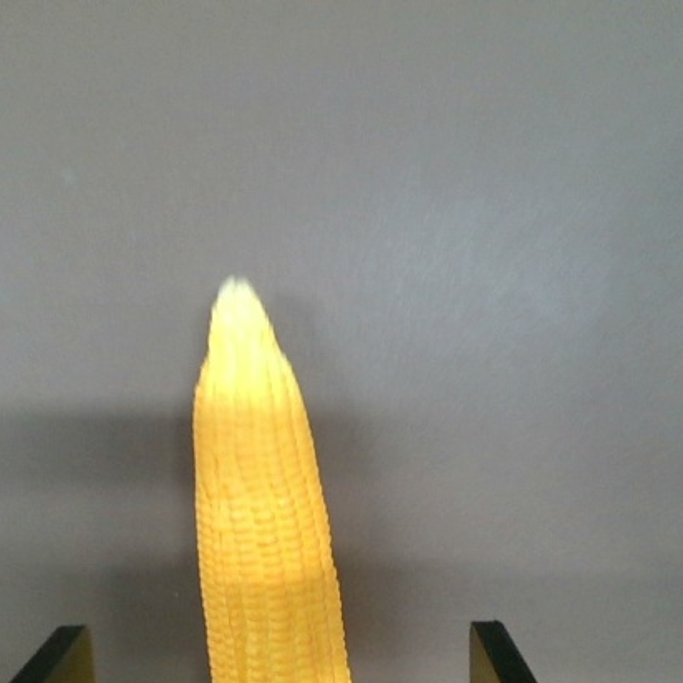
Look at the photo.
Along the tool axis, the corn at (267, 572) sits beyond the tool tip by 1.8in.
